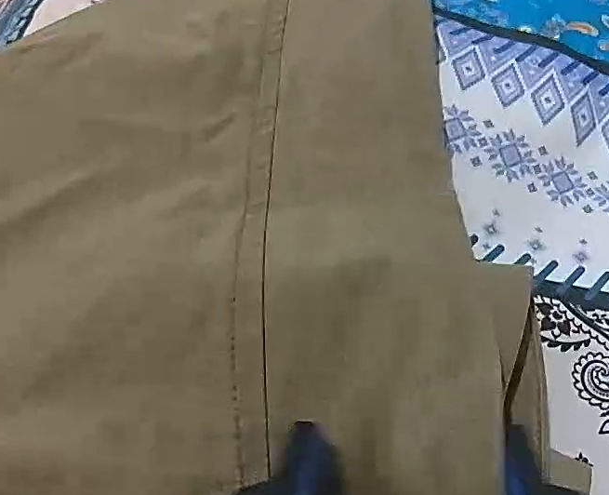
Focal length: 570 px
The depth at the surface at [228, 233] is 0.167 m.
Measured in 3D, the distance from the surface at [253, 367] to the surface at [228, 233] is 0.044 m.
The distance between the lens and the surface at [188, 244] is 0.167 m.
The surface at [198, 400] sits 0.143 m from the camera.
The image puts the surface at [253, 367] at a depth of 0.142 m.
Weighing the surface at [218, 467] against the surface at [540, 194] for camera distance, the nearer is the surface at [218, 467].
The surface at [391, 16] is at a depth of 0.222 m.
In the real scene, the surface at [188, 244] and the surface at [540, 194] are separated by 0.141 m, point to point.
